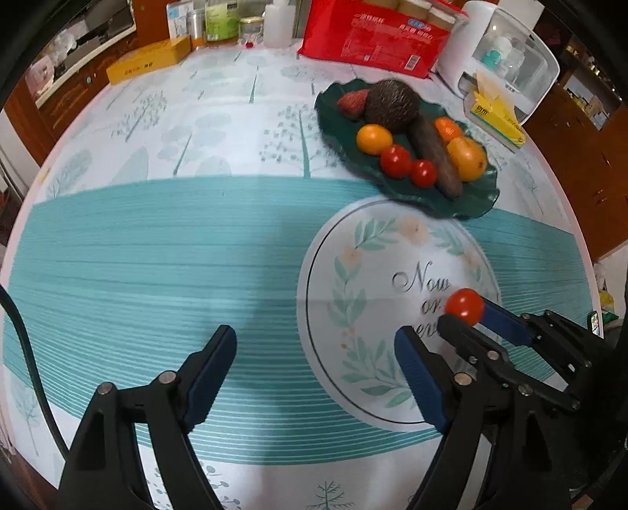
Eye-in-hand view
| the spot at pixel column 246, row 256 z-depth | 17 cm |
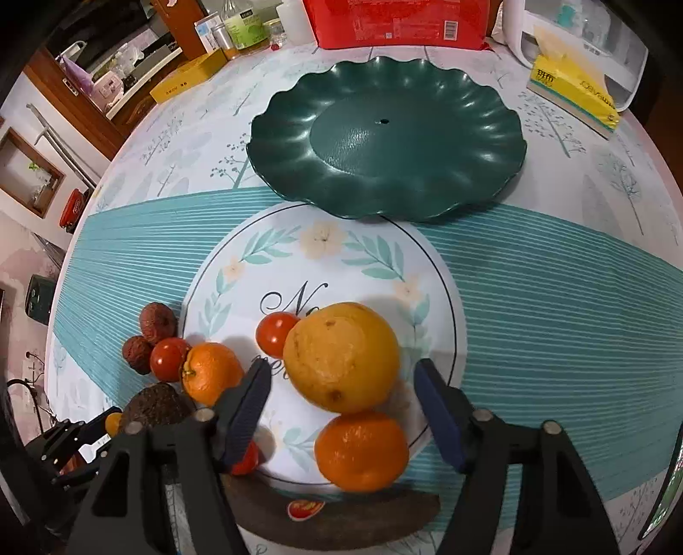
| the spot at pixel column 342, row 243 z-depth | 17 cm |
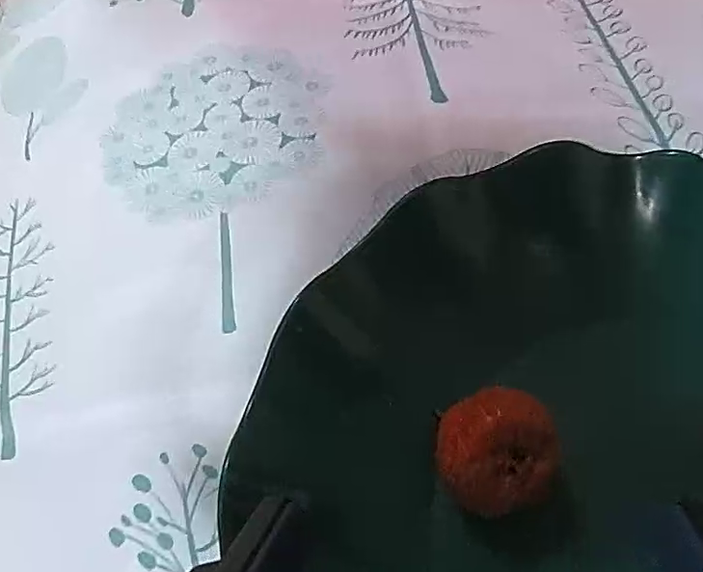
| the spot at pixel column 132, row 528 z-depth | 15 cm |
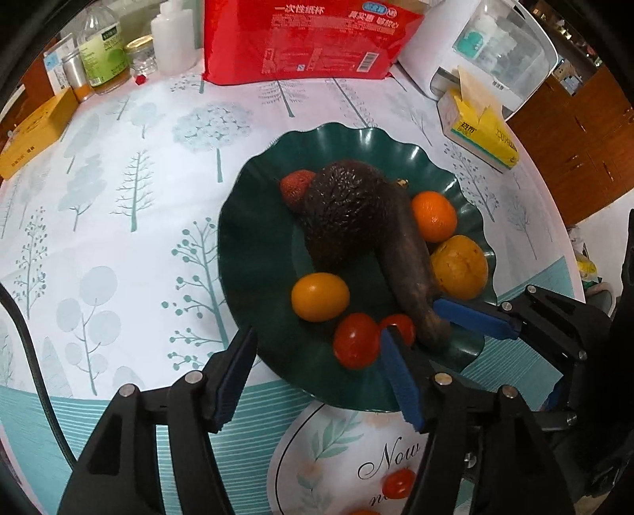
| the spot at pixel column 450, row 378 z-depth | 7 cm |
